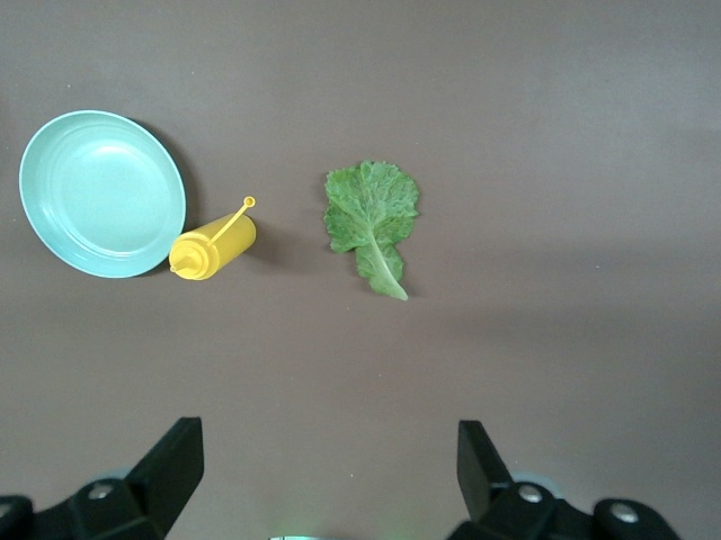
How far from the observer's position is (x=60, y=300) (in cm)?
57.7

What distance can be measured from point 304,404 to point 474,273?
0.29 m

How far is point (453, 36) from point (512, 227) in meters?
0.23

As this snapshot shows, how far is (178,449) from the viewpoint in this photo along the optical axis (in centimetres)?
13.0

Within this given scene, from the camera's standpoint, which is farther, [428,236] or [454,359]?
[454,359]

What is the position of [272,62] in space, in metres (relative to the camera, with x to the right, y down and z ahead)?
(-0.104, -0.238, 0.492)

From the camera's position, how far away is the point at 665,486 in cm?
62.5

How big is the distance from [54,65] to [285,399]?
19.60 inches

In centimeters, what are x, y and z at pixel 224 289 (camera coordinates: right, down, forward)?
(-18.0, 2.3, 56.6)

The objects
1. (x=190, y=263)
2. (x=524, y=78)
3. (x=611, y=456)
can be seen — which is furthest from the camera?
(x=611, y=456)

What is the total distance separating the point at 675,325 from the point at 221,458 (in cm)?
65.1

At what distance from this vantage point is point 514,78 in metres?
0.49

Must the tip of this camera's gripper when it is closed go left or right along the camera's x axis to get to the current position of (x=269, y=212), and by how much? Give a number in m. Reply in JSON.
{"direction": "left", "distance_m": 0.104}

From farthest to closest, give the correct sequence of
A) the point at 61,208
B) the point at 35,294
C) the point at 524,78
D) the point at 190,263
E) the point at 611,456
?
the point at 611,456, the point at 35,294, the point at 61,208, the point at 524,78, the point at 190,263

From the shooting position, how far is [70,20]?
1.599 feet

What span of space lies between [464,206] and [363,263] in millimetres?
142

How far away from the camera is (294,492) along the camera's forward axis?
0.65 metres

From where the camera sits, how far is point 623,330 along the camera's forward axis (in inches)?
22.25

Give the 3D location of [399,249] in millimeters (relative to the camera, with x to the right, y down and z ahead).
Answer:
(45, -28, 546)

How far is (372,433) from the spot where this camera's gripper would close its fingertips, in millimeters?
485

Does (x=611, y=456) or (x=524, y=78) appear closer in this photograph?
(x=524, y=78)

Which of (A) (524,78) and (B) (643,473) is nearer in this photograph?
(A) (524,78)

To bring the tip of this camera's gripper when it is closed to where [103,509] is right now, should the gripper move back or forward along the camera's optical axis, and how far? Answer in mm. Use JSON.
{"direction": "back", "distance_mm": 64}

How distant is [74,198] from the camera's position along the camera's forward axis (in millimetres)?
534

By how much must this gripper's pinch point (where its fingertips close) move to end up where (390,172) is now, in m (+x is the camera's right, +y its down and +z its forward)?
(0.043, -0.177, 0.351)

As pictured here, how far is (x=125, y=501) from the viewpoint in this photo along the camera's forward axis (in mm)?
105

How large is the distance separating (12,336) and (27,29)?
0.39m
